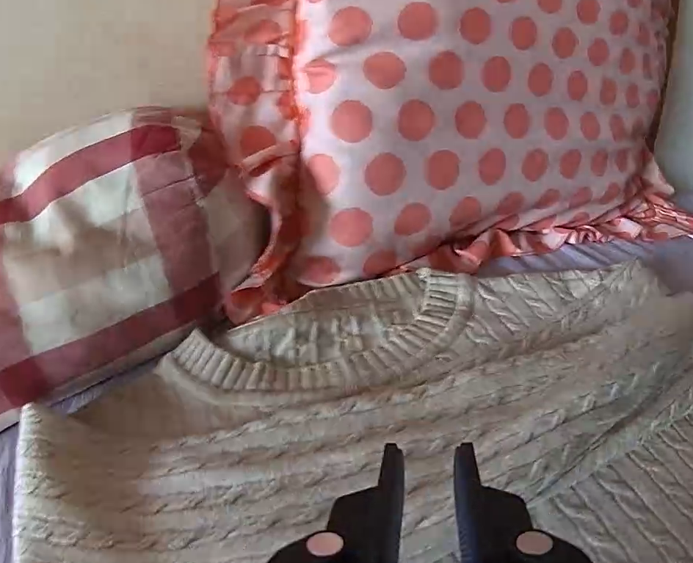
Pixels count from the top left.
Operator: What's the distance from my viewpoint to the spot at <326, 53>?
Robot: Around 0.271 metres.
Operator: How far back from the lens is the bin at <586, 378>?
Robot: Not in this picture.
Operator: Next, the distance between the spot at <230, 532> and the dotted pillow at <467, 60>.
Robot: Around 0.318 metres.
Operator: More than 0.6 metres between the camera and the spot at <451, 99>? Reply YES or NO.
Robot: NO.
